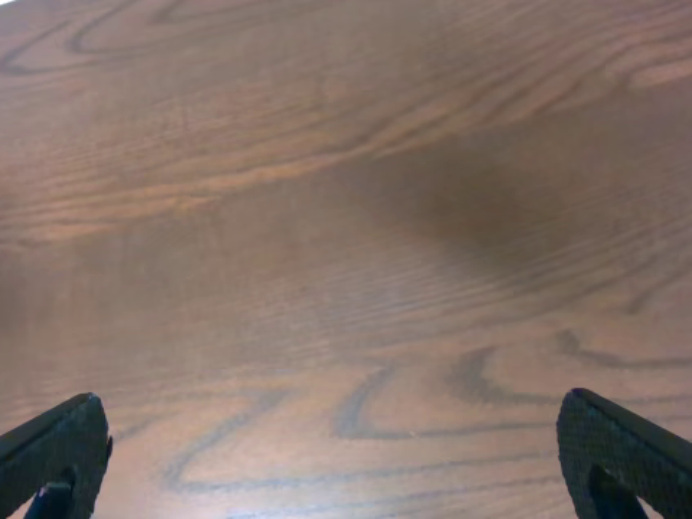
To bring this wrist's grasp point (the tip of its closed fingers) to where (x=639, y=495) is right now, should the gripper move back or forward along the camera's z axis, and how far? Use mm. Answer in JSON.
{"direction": "back", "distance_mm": 25}

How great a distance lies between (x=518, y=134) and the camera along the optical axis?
1.308ft

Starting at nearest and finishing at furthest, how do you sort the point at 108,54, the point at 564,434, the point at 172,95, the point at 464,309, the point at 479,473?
the point at 564,434, the point at 479,473, the point at 464,309, the point at 172,95, the point at 108,54

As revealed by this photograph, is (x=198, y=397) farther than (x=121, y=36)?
No

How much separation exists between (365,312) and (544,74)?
262mm

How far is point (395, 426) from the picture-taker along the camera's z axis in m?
0.34

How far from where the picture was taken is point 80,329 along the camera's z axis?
393 mm

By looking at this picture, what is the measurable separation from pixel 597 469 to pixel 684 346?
0.32 meters

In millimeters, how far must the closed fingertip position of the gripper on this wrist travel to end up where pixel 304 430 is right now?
266

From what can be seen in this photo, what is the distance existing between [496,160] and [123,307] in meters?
0.34

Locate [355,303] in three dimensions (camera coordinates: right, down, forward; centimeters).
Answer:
(0.7, 3.4, 36.9)

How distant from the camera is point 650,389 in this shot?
0.32 metres

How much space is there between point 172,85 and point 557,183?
0.38 meters

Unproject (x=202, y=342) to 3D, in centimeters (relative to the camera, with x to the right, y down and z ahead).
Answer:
(-11.7, 6.7, 37.5)

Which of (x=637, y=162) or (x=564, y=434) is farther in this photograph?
(x=637, y=162)

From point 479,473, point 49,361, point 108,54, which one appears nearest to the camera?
point 479,473

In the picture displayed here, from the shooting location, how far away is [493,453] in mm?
323

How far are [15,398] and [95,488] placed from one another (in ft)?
1.23

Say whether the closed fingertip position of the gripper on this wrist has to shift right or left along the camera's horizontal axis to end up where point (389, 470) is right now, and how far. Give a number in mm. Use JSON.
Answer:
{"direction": "right", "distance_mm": 35}

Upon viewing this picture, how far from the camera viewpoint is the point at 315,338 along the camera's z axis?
36.4 cm

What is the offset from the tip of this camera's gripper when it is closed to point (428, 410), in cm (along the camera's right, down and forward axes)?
(6.3, 7.3, 24.2)

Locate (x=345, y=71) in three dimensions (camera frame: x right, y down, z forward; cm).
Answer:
(-0.1, -17.9, 44.5)

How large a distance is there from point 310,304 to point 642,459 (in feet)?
1.02

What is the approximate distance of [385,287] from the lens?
0.37 meters

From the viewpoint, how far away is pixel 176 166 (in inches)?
17.12

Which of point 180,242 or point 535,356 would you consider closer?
point 535,356

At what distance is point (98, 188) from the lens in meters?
0.44
